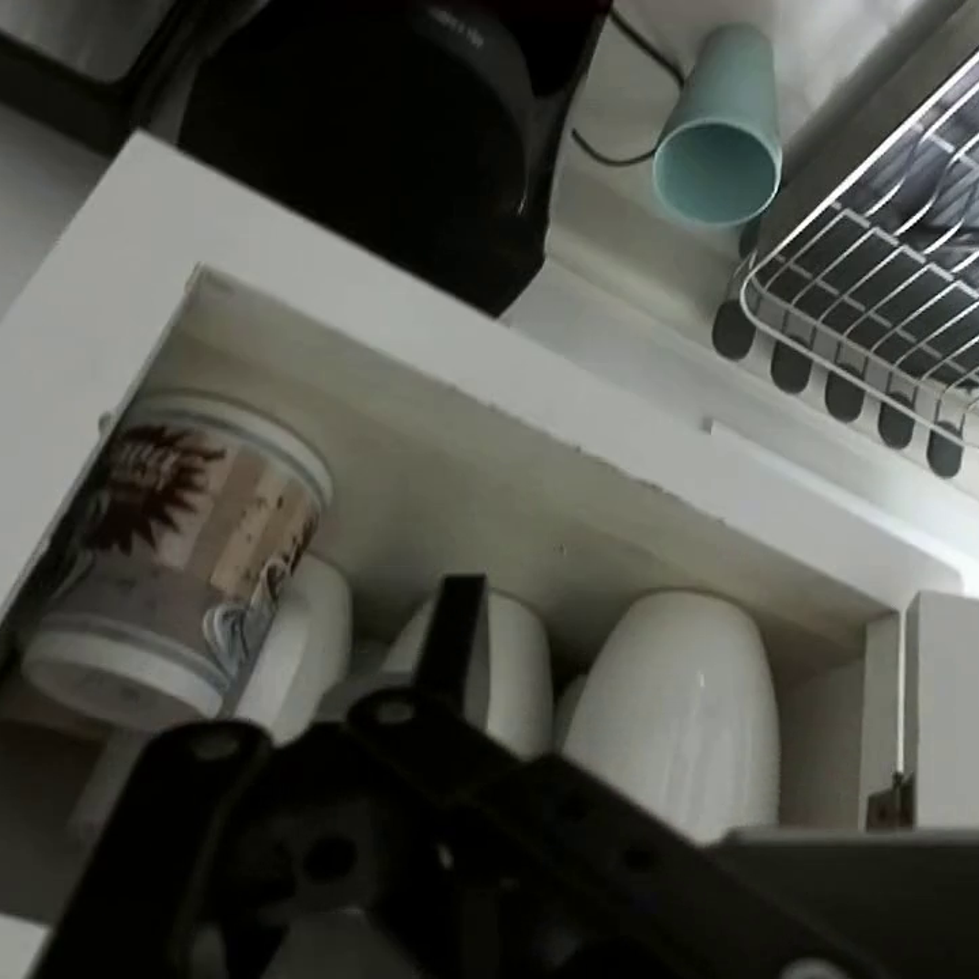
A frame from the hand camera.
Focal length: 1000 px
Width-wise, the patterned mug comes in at 3.3 inches.
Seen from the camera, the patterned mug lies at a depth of 14.6 inches.
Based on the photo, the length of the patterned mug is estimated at 4.9 inches.
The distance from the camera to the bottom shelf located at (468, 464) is 15.1 inches.
